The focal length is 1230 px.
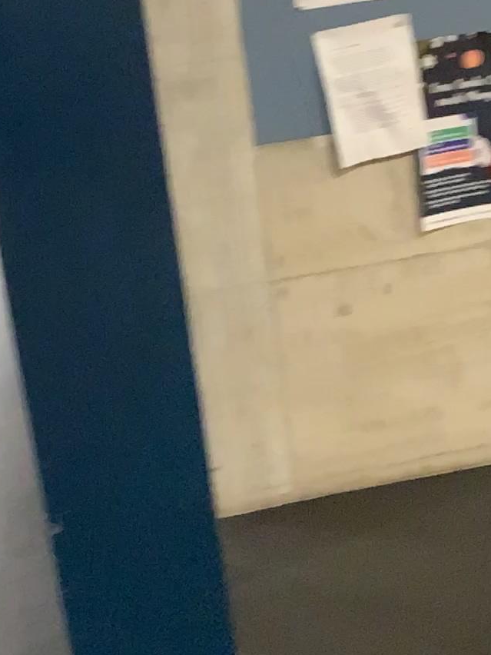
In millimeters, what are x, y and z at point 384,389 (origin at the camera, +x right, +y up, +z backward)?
(321, -141, -2830)

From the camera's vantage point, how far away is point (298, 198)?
2.63 m

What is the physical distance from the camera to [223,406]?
109 inches

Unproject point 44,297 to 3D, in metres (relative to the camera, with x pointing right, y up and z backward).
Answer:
(-0.18, 0.03, -1.13)

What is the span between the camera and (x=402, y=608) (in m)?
2.43

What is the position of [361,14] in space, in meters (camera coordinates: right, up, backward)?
(0.24, 0.65, -2.50)

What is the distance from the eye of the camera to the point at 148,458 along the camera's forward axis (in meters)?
1.20

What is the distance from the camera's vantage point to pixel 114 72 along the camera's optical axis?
106 cm

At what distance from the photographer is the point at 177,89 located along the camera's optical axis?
8.15 feet

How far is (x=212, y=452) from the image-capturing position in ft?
9.39

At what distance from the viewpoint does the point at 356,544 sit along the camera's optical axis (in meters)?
2.67

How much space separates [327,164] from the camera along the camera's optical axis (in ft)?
8.56
